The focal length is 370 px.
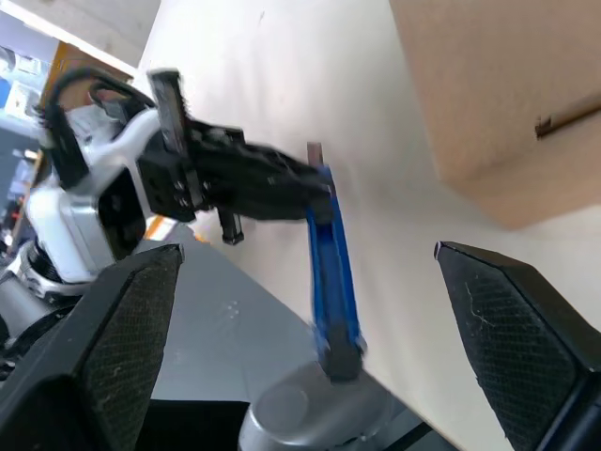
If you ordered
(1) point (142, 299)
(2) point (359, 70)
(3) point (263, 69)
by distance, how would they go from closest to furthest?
(1) point (142, 299) → (2) point (359, 70) → (3) point (263, 69)

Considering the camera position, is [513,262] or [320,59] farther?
[320,59]

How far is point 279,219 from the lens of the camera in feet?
0.621

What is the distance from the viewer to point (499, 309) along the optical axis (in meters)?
0.073

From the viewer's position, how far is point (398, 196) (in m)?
0.190

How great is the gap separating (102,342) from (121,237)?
0.411ft

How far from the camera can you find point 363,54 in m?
0.238

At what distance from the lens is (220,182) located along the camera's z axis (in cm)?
19.0

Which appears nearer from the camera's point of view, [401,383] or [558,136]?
[558,136]

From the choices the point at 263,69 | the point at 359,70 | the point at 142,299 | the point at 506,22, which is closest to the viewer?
the point at 142,299

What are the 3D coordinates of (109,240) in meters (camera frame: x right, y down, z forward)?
(-0.083, 0.008, 0.166)

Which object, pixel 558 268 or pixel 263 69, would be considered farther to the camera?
pixel 263 69

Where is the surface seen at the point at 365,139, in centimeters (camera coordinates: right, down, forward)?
(4.1, -4.8, 21.7)

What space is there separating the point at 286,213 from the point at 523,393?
13.1 cm

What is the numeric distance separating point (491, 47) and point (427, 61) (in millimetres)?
20

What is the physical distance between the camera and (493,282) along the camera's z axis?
75 millimetres

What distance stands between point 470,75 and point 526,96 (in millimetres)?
19

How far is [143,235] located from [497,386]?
169 millimetres

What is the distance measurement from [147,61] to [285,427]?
1.947 ft

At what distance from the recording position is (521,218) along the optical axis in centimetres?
14.4

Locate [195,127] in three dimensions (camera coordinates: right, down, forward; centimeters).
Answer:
(-5.2, -4.9, 19.5)

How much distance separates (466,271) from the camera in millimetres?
86

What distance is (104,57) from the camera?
0.882 m
